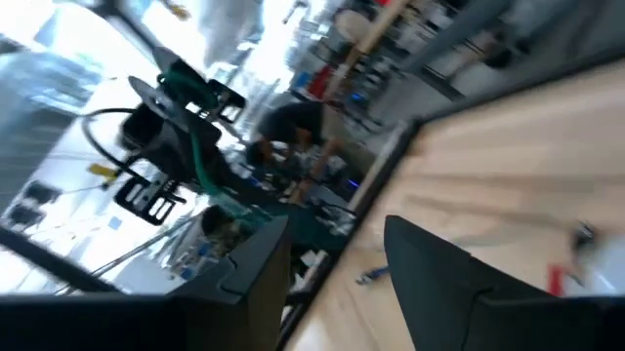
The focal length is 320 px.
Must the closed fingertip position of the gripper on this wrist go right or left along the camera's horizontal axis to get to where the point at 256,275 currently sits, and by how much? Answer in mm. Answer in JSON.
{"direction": "left", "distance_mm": 22}

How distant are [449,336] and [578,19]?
2.666m

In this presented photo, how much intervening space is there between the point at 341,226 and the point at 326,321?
241 millimetres

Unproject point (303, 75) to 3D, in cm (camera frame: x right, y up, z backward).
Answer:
(-13.7, 158.4, -514.9)

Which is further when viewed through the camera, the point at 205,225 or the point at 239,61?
the point at 239,61

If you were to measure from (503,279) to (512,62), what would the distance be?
2872mm

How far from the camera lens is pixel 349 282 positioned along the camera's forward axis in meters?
0.620

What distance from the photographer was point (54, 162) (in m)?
3.038

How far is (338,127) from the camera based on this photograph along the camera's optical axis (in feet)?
8.017

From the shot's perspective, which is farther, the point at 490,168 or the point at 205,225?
the point at 205,225

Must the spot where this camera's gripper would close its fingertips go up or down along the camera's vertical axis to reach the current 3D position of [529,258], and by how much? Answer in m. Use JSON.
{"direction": "down", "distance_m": 0.061}

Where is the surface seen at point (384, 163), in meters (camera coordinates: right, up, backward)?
(0.185, 0.025, -0.808)

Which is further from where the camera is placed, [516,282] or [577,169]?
[577,169]

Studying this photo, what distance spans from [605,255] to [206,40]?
15.360 ft

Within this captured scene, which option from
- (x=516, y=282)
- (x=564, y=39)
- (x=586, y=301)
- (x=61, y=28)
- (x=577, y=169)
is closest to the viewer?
(x=586, y=301)

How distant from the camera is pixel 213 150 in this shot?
0.370 m

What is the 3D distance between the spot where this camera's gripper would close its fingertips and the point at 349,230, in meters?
0.673

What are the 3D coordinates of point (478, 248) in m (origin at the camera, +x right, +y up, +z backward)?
(0.189, -0.086, -0.357)

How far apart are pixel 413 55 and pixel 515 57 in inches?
36.84

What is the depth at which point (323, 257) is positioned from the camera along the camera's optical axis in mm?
784

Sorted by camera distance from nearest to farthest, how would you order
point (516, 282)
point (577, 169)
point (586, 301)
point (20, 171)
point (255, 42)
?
point (586, 301) → point (516, 282) → point (577, 169) → point (20, 171) → point (255, 42)

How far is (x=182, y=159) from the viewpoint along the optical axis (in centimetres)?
34.7

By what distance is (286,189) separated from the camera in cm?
234.1

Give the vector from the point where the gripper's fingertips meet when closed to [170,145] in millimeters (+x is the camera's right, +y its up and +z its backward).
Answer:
(-165, 48, -235)

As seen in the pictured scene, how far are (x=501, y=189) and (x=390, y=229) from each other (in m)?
0.346

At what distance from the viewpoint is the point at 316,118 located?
2354 millimetres

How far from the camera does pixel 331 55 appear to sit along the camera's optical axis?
16.811 ft
